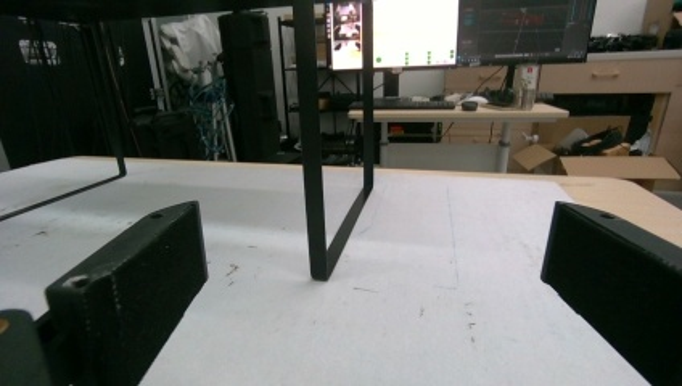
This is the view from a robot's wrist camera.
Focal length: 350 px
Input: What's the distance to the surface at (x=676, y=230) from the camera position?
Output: Its depth is about 34 centimeters.
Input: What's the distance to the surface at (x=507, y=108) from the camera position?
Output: Its depth is about 132 centimeters.
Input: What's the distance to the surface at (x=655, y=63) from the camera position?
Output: Its depth is about 197 centimeters.
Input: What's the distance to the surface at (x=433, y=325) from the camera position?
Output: Its depth is about 20 centimeters.
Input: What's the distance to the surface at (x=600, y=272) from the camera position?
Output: Its depth is about 8 centimeters.
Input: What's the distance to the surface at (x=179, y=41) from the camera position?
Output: Its depth is about 255 centimeters.
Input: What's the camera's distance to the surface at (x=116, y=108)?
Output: Approximately 130 centimeters.
